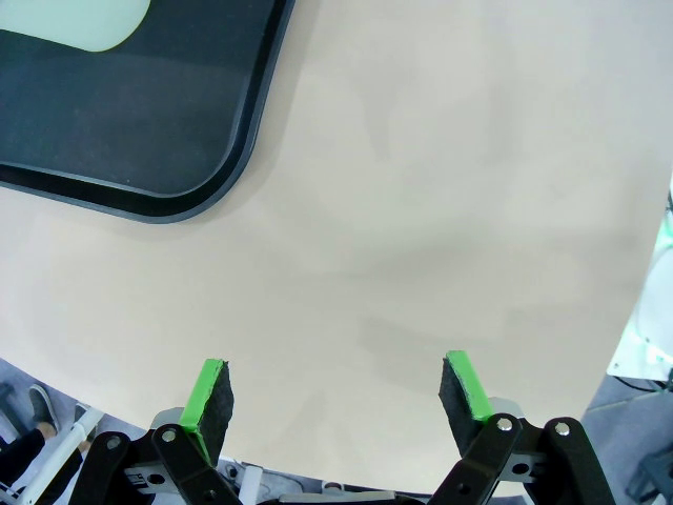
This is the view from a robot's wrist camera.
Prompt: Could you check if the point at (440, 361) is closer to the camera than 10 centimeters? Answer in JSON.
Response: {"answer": false}

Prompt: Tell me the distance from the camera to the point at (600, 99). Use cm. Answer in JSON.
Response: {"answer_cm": 19.7}

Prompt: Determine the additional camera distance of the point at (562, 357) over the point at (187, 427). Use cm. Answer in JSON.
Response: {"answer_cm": 14.2}

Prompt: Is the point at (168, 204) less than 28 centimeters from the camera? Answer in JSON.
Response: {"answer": true}

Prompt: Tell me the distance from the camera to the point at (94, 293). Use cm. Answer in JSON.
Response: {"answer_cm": 22.4}

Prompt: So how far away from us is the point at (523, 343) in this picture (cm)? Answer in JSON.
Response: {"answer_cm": 23.3}

